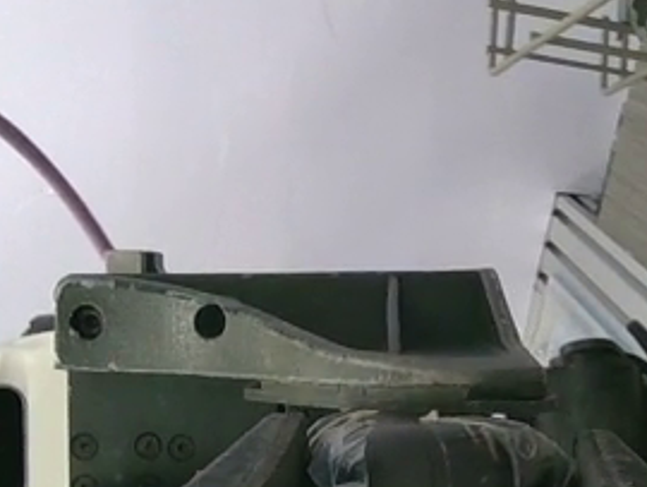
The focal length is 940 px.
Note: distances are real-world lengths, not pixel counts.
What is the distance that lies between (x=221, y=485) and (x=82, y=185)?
2.098 ft

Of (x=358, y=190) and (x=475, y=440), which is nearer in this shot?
(x=475, y=440)

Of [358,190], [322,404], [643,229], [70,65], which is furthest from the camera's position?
[358,190]

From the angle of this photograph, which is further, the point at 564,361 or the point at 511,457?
the point at 564,361

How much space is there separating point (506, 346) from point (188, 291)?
0.226 ft

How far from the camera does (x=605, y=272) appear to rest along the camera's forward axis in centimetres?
69.3

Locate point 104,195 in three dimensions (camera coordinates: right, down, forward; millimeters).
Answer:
(-160, -34, 729)

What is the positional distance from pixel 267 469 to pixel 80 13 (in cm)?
60.9

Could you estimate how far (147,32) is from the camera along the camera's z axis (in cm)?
68.9

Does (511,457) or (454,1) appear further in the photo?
(454,1)

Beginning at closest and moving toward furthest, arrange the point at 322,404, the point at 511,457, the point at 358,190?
the point at 511,457, the point at 322,404, the point at 358,190

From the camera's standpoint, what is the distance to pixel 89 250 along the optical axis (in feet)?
2.44

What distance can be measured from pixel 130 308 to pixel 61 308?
17 millimetres

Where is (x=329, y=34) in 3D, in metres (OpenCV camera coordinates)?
(0.006, -0.151, 0.708)

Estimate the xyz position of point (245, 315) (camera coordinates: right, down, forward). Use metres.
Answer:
(-0.015, 0.015, 0.195)

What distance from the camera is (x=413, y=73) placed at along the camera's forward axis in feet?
2.39

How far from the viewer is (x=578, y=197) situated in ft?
2.55

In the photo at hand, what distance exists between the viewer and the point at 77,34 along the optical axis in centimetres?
68.2

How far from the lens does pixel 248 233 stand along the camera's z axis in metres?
0.76

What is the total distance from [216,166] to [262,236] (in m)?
0.07

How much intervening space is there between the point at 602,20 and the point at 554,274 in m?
0.31

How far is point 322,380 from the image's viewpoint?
17.8 centimetres

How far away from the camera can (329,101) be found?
0.73 m
